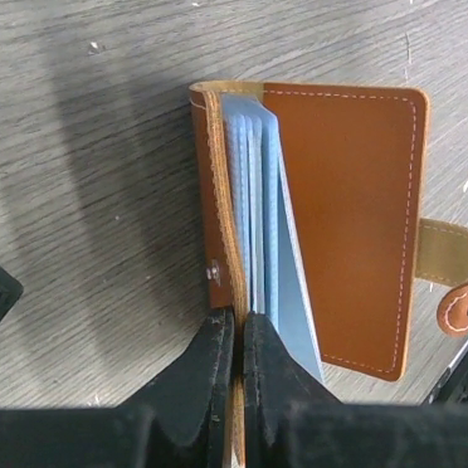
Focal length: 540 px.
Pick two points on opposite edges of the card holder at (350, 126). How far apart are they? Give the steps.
True span ≈ 10.4 cm
Edge pixels: (331, 86), (359, 371)
Apparent span = √((359 - 331)² + (371 - 86)²) = 286 px
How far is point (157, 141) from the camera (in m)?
0.185
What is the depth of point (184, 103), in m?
0.191
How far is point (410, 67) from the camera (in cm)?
31.1
